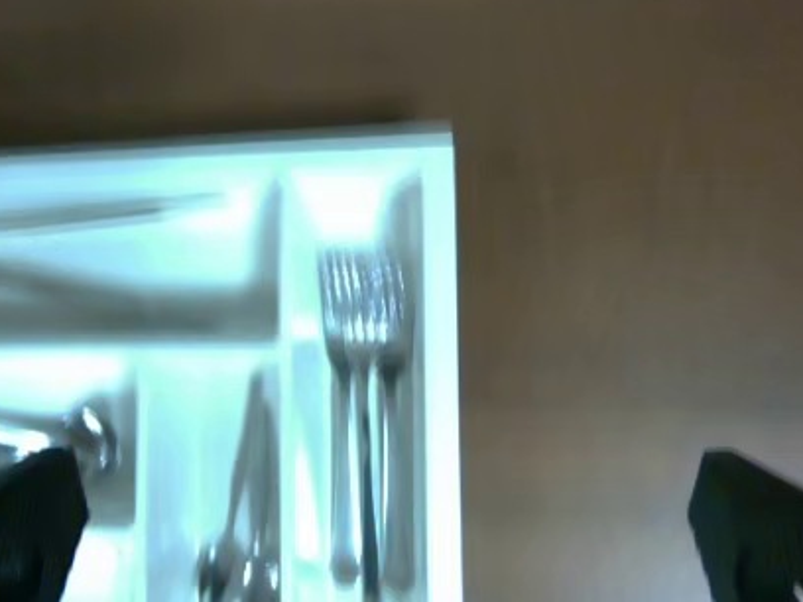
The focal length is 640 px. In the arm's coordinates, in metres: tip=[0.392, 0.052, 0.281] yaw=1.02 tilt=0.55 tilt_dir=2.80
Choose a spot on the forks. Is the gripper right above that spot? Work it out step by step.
Forks: pixel (359, 384)
Spot straight below the gripper: (441, 360)
Gap right in the image ≈ -0.050 m
Gap up in the image ≈ -0.018 m
Image right, in the arm's axes = (cos(yaw), sin(yaw)) = (cos(1.02), sin(1.02)) = (0.523, 0.852)
Image up, in the arm's axes = (-sin(yaw), cos(yaw)) = (-0.852, 0.523)
Move = gap right × image right + gap up × image up = -0.050 × (0.523, 0.852) + (-0.018) × (-0.852, 0.523) = (-0.011, -0.052) m
New position = tip + move = (0.392, 0.052) + (-0.011, -0.052) = (0.381, 0.000) m
Distance to move = √((-0.011)² + (-0.052)²) = 0.053 m
Lined up (within 0.02 m)? 0.053 ≥ 0.02, so no
